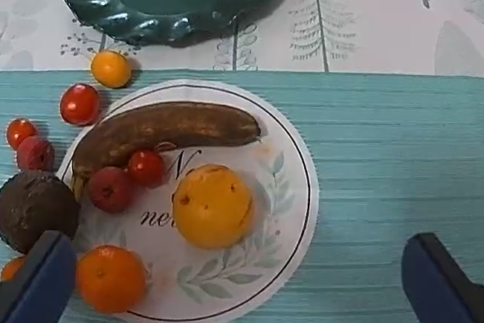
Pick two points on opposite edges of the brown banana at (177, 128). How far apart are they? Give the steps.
True size ~ 13.5 cm
Edges: (71, 163), (240, 109)
Apparent size = sqrt((240 - 71)**2 + (163 - 109)**2) = 177 px
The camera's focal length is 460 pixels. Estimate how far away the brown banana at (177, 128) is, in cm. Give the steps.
Distance from the camera = focal length * true size / apparent size = 460 * 13.5 / 177 = 35.1 cm
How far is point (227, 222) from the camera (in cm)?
27.8
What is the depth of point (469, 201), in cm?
31.5
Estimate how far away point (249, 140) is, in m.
0.345
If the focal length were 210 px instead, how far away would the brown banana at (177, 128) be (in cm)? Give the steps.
Distance from the camera = focal length * true size / apparent size = 210 * 13.5 / 177 = 16.0 cm
